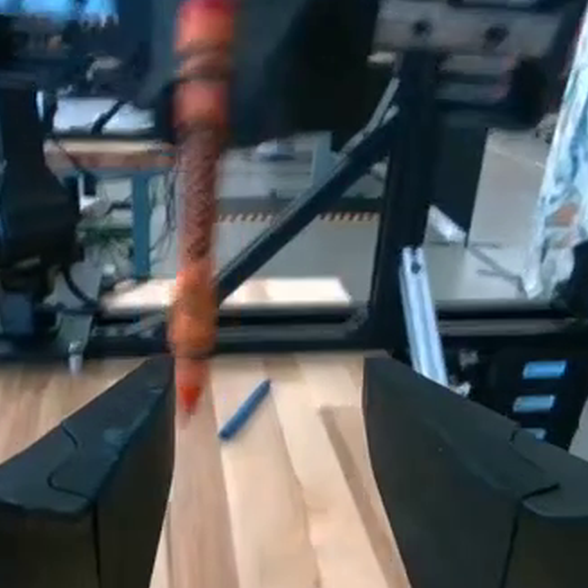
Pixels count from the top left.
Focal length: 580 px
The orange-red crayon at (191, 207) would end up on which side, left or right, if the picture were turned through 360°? left
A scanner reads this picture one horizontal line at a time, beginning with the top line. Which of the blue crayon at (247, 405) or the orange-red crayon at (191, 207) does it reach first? the orange-red crayon
